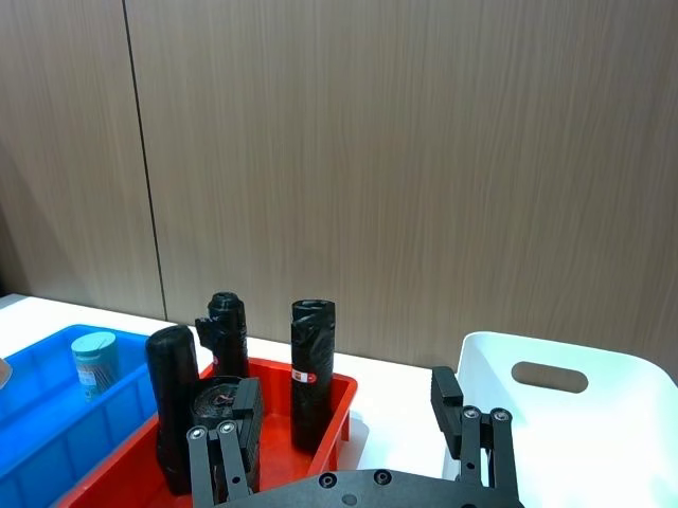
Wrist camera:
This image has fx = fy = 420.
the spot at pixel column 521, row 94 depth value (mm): 475
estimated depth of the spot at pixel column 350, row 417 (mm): 516
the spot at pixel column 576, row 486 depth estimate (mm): 418
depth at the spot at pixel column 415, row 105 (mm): 514
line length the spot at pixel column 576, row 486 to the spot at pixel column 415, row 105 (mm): 454
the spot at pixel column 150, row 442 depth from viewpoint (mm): 389
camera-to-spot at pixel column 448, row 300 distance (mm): 580
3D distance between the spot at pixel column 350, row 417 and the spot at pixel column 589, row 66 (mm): 486
